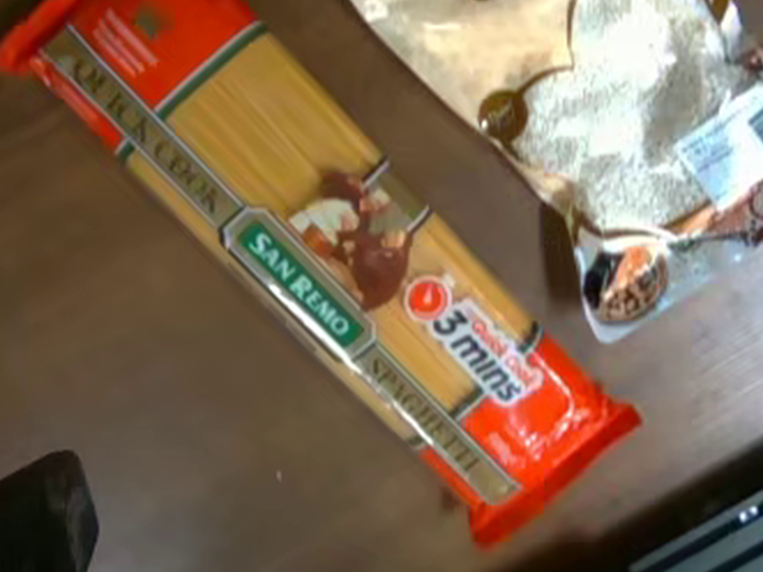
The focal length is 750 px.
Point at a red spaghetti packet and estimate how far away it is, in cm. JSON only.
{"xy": [144, 42], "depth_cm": 29.6}
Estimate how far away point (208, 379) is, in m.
0.36
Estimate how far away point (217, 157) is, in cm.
30.7
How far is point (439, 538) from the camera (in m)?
0.39
